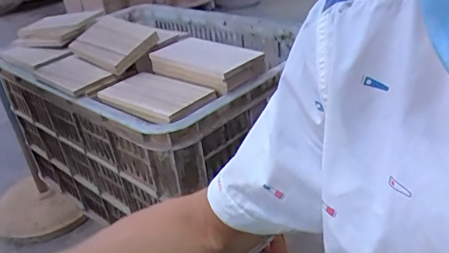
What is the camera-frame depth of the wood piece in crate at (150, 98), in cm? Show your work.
Edge pixels: (97, 92), (216, 97)
Physical span across the view ~ 16.4 cm
Span in the image = sqrt((216 - 97)**2 + (97 - 92)**2) = 119 px
Focal length ~ 420 px
Distance = focal length * physical span / span in the image = 420 * 16.4 / 119 = 57.9 cm
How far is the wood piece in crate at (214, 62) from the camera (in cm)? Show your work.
Edge pixels: (149, 53), (258, 75)
Physical span across the view ~ 16.3 cm
Span in the image = sqrt((258 - 149)**2 + (75 - 53)**2) = 111 px
Distance = focal length * physical span / span in the image = 420 * 16.3 / 111 = 61.7 cm
